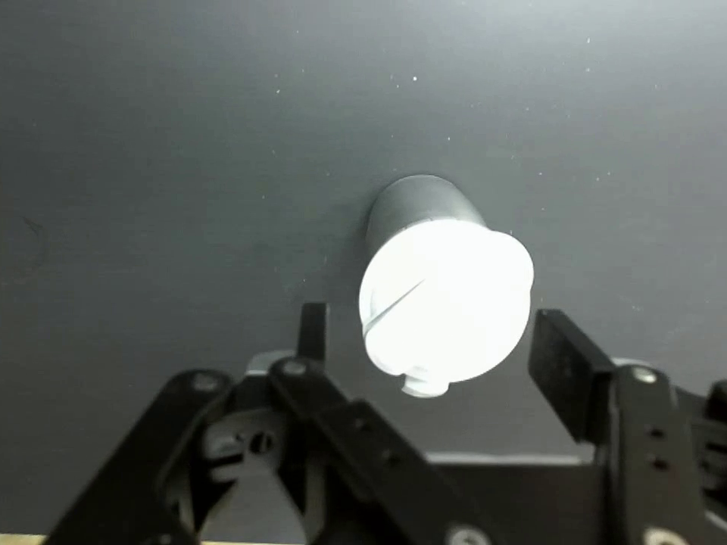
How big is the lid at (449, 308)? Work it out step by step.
Physical span ≈ 9.0 cm
Edges: (360, 308), (529, 308)
Span in pixels = 529 − 360 = 169 px
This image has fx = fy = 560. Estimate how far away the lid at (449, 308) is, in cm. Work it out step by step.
Depth = focal length × physical span ÷ span in pixels = 560 × 9.0 ÷ 169 = 29.8 cm
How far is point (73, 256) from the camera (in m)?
0.560
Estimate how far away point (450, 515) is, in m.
0.073
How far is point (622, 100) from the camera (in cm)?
47.3
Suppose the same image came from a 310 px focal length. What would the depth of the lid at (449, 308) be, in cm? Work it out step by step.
Depth = focal length × physical span ÷ span in pixels = 310 × 9.0 ÷ 169 = 16.5 cm
